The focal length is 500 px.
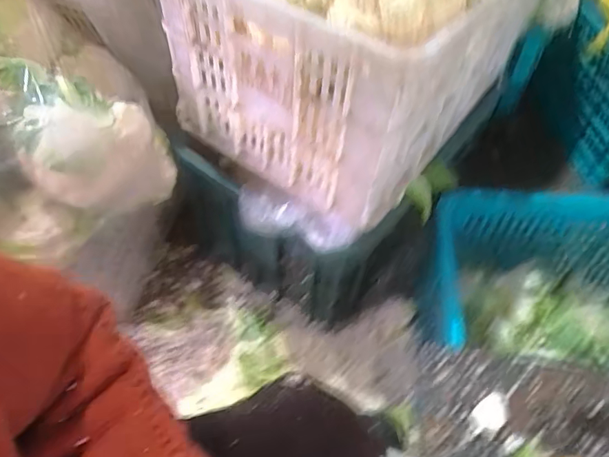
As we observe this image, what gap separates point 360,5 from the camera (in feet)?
1.552

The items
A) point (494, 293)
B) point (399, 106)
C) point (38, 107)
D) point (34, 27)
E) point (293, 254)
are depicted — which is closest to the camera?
point (399, 106)

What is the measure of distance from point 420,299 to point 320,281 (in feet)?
0.761

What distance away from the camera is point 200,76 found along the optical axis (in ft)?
2.075

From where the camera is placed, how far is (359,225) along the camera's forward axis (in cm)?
64.4

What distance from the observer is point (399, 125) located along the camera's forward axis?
52.7cm

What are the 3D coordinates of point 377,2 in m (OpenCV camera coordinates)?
(0.067, -0.209, 0.463)

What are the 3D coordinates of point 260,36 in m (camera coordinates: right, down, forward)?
(-0.047, -0.204, 0.527)

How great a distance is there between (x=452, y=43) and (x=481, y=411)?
0.368m

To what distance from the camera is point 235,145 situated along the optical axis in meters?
0.710

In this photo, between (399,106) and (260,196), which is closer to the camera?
(399,106)

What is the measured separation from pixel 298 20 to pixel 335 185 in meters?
0.212

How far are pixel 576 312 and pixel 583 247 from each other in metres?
0.126

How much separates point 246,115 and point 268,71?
0.093m

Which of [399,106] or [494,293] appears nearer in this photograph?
[399,106]

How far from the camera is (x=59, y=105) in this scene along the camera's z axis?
555mm

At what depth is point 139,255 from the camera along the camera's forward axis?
98.1 cm

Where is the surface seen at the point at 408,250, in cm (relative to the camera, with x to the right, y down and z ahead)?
(20.7, 4.4, 100.1)

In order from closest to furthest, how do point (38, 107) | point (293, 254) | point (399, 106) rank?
point (399, 106) → point (38, 107) → point (293, 254)

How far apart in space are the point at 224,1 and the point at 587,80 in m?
0.893

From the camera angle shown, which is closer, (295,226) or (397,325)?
(295,226)

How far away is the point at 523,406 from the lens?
1.710ft

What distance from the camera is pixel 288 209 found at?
0.658m
